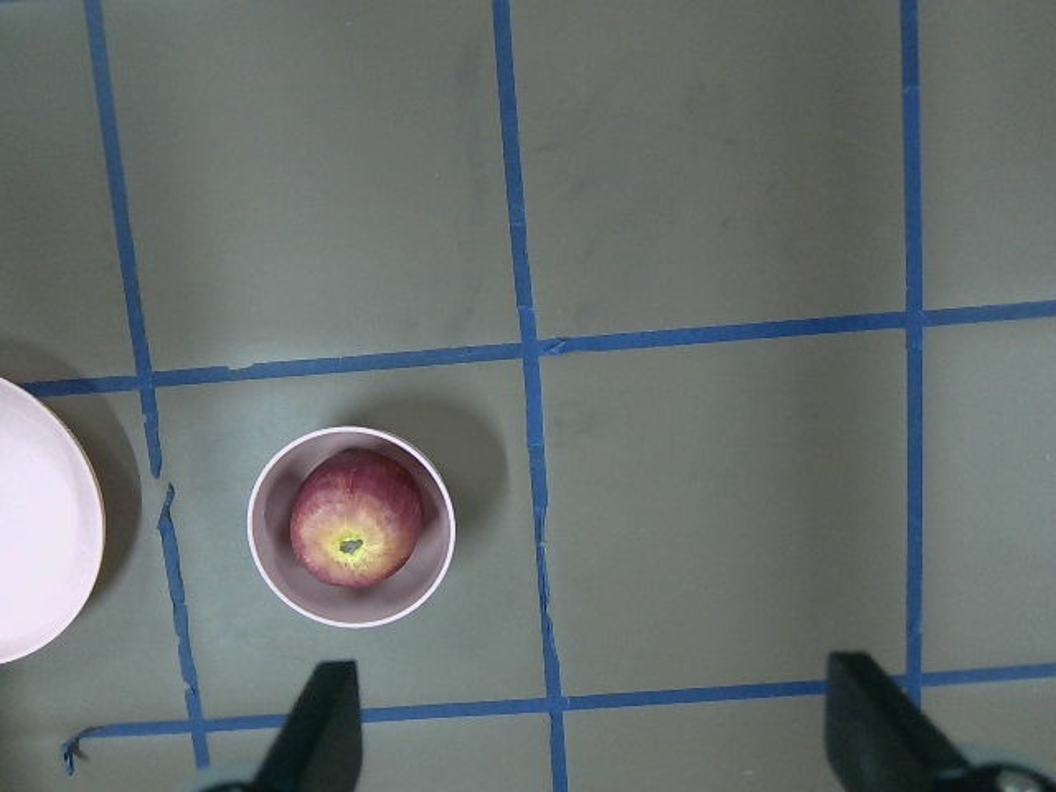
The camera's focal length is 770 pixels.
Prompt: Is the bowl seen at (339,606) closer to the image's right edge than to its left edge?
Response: No.

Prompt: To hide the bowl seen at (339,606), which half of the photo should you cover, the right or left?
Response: Left.

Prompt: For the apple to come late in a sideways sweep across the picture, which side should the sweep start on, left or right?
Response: Right.

